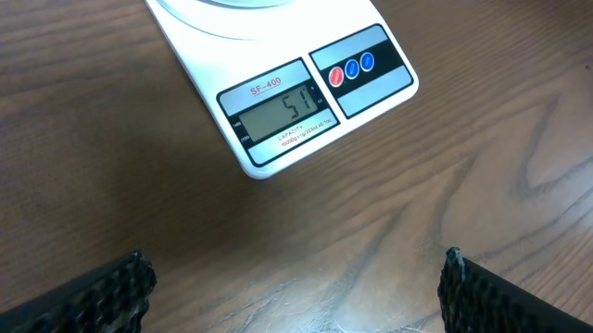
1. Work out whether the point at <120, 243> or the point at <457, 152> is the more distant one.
The point at <457, 152>
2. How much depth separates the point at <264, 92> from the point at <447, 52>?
Around 61mm
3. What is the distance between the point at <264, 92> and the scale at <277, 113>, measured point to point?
Around 16mm
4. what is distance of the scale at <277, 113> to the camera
Around 201mm
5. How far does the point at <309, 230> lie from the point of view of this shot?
Around 200mm
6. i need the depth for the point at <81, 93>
Around 199mm
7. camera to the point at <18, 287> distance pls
Around 165mm
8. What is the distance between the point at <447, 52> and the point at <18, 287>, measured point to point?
Around 344mm
